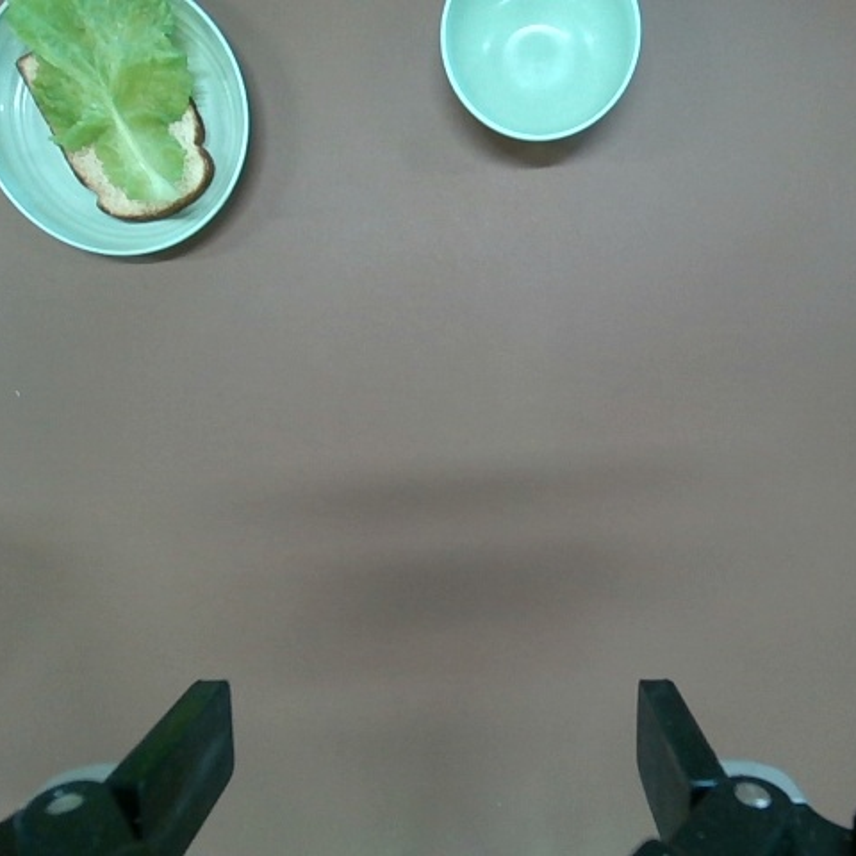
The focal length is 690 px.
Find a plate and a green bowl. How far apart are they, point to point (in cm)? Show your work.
Plate: at (29, 164), depth ≈ 51.7 cm
Green bowl: at (539, 66), depth ≈ 50.6 cm
Gap in the image plane ≈ 39.0 cm
Depth gap = 51.7 - 50.6 = 1.1 cm
Total distance = √(gap in the image plane² + depth gap²) = √(39.0² + 1.1²) = 39.0 cm
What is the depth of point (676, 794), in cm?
11.9
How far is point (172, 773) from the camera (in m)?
0.122
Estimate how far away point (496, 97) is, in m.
0.503
